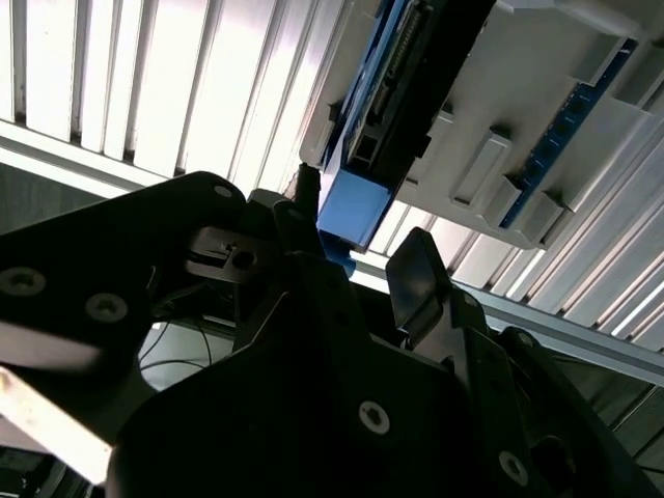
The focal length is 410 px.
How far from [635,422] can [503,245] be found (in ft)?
5.233

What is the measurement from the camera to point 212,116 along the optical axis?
293 mm

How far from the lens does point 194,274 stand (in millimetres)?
100

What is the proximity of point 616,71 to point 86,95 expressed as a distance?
0.344 meters

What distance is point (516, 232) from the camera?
12.79 inches

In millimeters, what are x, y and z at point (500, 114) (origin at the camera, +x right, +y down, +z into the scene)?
(116, -90, 278)

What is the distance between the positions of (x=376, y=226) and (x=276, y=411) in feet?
0.332

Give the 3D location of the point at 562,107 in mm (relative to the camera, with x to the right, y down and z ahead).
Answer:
(156, -93, 273)

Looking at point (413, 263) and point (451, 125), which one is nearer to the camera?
point (413, 263)

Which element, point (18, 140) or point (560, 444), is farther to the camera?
point (18, 140)

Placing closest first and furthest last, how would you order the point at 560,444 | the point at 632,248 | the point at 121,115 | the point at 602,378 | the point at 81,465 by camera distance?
the point at 81,465 → the point at 560,444 → the point at 121,115 → the point at 632,248 → the point at 602,378

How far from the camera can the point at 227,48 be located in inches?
10.61

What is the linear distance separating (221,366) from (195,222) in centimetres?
3.9

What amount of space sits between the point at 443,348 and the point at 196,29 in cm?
25.9

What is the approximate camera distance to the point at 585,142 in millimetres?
286

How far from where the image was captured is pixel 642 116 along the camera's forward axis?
11.00 inches

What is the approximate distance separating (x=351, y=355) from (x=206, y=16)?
0.864 feet

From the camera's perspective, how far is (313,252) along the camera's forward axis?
105 millimetres

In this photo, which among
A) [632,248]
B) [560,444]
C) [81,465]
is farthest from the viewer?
[632,248]

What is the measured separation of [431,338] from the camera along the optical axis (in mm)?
112

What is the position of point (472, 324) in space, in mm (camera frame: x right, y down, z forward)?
(38, 21, 110)

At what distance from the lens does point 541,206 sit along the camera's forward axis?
306 mm

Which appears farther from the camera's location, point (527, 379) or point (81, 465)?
point (527, 379)
